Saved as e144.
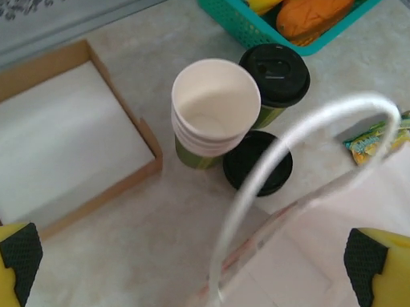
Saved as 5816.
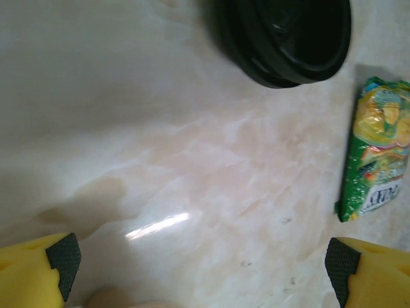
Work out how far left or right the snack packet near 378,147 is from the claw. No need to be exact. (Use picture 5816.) 17 centimeters right
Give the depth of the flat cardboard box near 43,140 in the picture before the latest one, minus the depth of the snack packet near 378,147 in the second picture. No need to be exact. 18 centimeters
